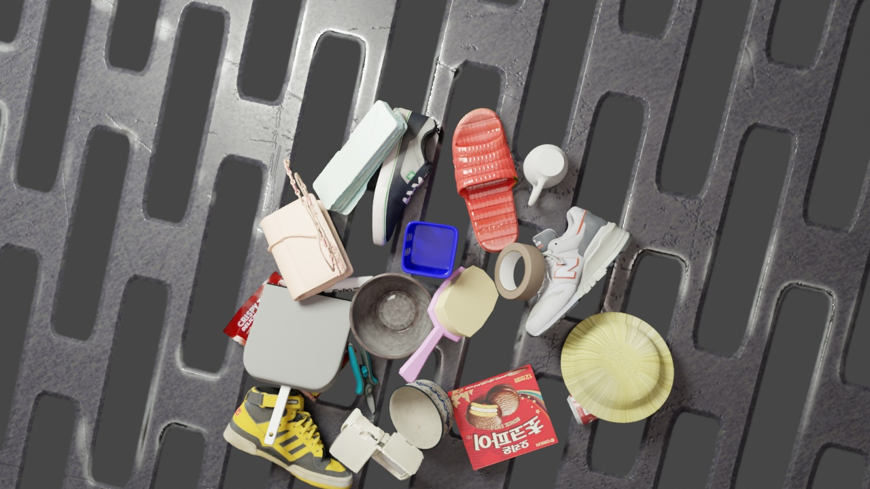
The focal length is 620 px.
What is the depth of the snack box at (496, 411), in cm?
107.9
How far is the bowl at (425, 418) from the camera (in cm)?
106.1
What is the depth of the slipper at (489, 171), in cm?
105.6
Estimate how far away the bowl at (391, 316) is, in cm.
106.9
